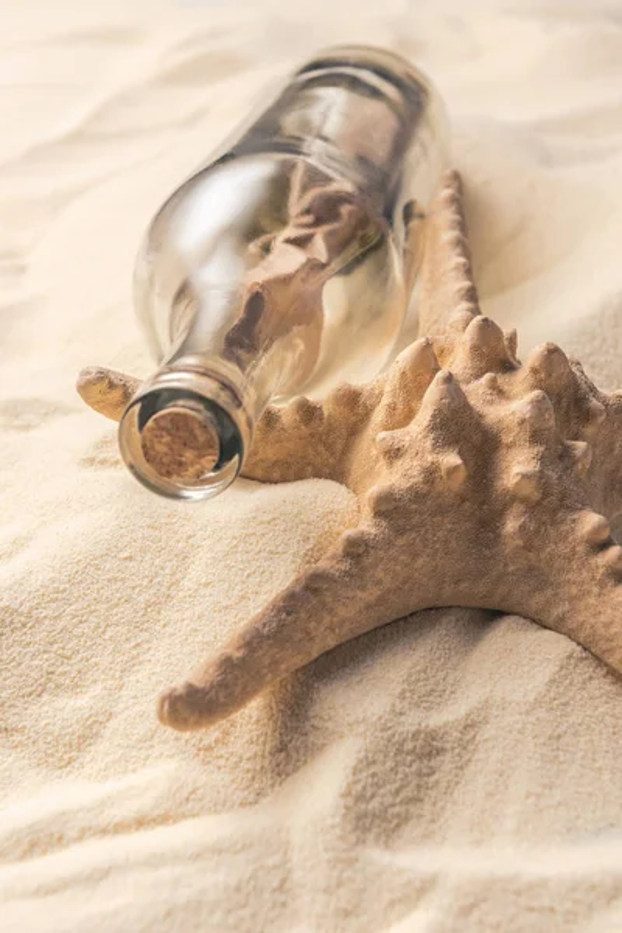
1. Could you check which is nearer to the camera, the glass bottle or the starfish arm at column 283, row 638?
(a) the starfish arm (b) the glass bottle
a
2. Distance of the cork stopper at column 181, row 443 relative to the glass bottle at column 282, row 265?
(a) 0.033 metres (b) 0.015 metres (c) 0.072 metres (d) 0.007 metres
c
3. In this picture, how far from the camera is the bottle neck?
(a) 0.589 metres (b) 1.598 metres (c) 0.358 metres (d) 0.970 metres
c
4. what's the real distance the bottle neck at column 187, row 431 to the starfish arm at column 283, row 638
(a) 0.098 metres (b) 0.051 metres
b
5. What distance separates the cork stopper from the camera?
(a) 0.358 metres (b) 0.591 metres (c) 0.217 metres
a
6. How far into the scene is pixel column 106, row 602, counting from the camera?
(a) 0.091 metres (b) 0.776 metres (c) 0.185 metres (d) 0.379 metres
d
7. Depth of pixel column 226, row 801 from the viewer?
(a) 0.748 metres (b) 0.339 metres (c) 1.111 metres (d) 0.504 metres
b
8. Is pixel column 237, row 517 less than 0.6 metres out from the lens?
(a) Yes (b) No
a
